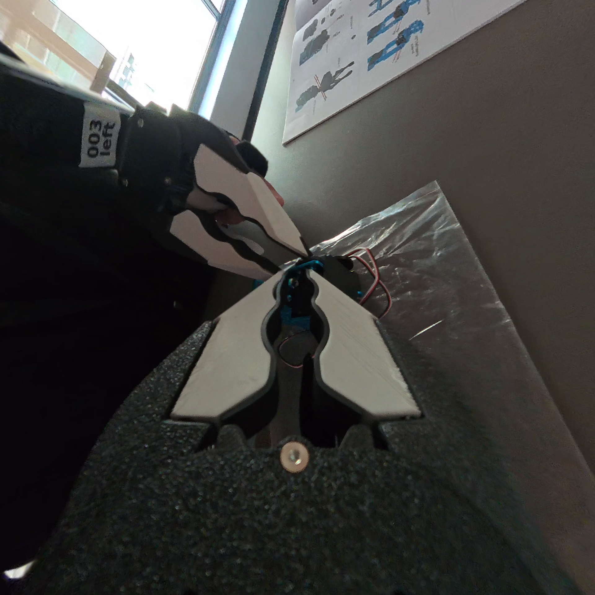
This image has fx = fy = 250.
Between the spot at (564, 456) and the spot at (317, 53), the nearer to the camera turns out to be the spot at (564, 456).
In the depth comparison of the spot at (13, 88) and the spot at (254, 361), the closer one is the spot at (254, 361).
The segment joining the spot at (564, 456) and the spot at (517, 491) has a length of 2.6 centimetres.
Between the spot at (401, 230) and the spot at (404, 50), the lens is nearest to the spot at (401, 230).
